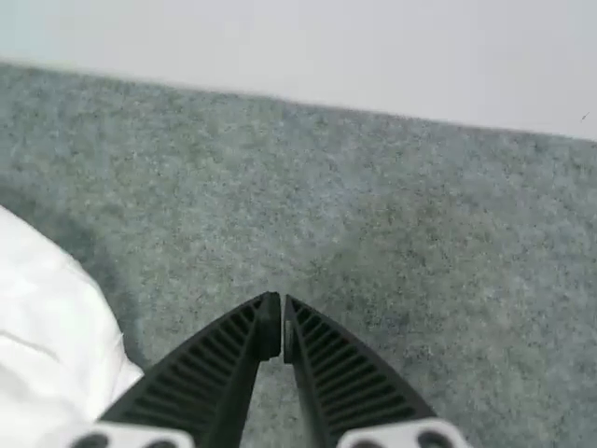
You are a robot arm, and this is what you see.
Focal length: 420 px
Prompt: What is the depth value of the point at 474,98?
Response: about 29.4 cm

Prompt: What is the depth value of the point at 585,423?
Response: about 23.5 cm

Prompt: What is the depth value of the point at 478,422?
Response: about 22.8 cm

